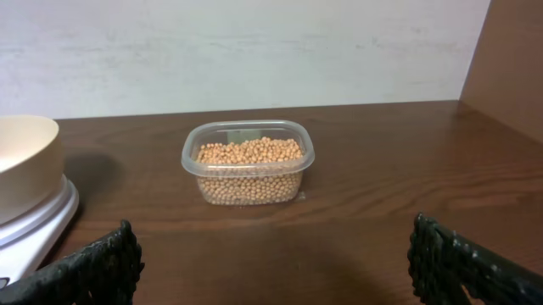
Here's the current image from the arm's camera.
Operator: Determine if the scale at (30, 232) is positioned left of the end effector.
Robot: Yes
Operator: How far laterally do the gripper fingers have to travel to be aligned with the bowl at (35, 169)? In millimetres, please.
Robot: Left 231mm
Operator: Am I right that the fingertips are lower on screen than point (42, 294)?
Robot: No
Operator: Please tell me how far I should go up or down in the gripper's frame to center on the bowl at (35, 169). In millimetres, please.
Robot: Down 56mm
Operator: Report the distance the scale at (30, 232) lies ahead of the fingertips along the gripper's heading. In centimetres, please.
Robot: 14.8cm
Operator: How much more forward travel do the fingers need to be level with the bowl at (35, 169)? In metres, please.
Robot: 0.163m
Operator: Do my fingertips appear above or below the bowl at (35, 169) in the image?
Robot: Below
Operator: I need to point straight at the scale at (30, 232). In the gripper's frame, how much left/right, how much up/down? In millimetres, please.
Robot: Left 248mm; down 123mm
